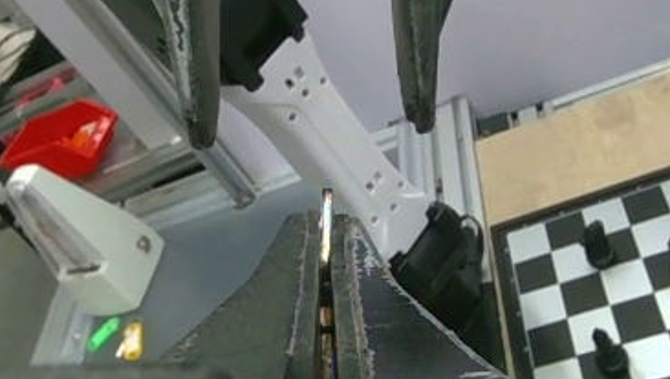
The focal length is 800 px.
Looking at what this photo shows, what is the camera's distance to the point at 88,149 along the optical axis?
1316mm

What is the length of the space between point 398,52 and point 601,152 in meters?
0.668

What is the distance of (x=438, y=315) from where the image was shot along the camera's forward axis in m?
0.668

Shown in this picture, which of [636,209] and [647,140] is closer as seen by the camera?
[636,209]

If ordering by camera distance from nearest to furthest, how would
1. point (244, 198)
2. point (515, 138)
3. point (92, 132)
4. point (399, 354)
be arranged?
point (399, 354) < point (515, 138) < point (244, 198) < point (92, 132)

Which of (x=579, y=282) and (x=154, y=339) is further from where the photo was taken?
(x=154, y=339)

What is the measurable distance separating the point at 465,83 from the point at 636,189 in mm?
274

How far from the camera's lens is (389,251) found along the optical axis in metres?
0.601

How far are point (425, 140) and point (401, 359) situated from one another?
847 millimetres

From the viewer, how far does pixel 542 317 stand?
676 mm

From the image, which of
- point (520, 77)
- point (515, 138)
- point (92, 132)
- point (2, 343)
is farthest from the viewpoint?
point (2, 343)

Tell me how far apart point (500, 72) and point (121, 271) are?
0.504 metres

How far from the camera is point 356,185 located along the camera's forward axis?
0.569 m

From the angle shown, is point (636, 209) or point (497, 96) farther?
point (497, 96)

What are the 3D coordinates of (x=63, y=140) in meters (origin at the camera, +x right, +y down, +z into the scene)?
(-0.466, -0.086, 1.357)

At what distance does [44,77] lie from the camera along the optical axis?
65.22 inches

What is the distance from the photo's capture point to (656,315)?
24.64 inches

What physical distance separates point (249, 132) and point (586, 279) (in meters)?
0.448

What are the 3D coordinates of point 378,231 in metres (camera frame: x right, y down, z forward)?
(0.032, 0.030, 0.593)

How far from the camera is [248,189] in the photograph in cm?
99.9

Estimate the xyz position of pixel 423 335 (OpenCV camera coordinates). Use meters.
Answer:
(0.010, 0.016, 0.088)

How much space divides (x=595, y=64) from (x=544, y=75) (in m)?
0.058

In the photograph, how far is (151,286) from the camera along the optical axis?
98.6cm
